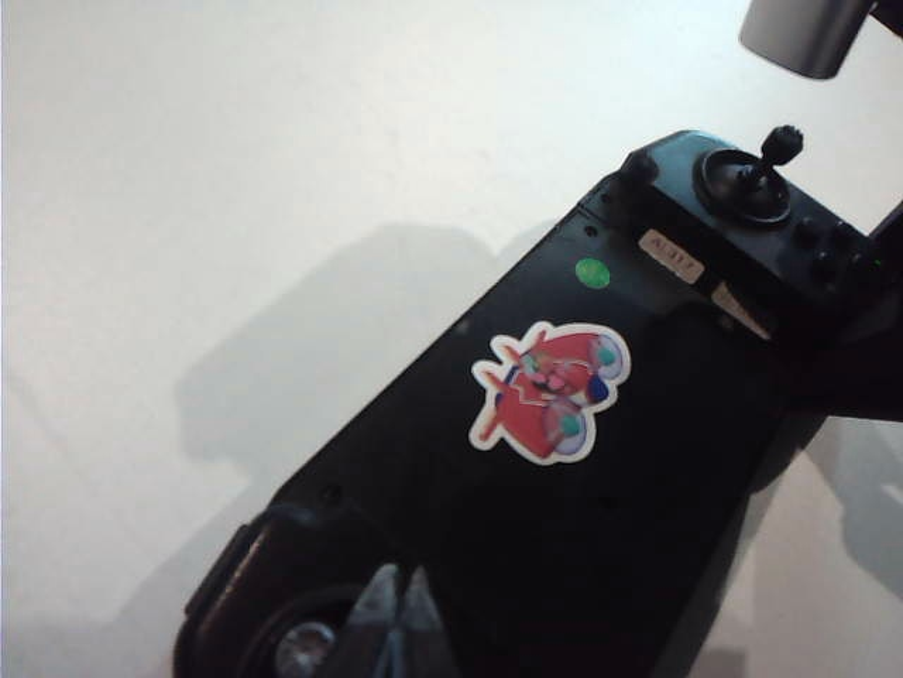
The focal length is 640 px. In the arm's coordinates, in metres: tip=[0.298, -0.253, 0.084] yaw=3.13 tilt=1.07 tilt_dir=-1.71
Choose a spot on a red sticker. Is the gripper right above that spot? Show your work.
Red sticker: pixel (550, 391)
Spot straight below the gripper: (359, 641)
Gap right in the picture ≈ 0.037 m
Gap up in the picture ≈ 0.053 m
Picture right, in the arm's axes = (cos(yaw), sin(yaw)) = (cos(3.13), sin(3.13)) = (-1.000, 0.012)
Picture up, in the arm's axes = (-sin(yaw), cos(yaw)) = (-0.012, -1.000)
Move = gap right × picture right + gap up × picture up = 0.037 × (-1.000, 0.012) + 0.053 × (-0.012, -1.000) = (-0.038, -0.053) m
Goal = tip + move = (0.298, -0.253) + (-0.038, -0.053) = (0.260, -0.306) m
Distance to move = √((-0.038)² + (-0.053)²) = 0.065 m
Lined up (within 0.02 m)? 0.065 ≥ 0.02, so no
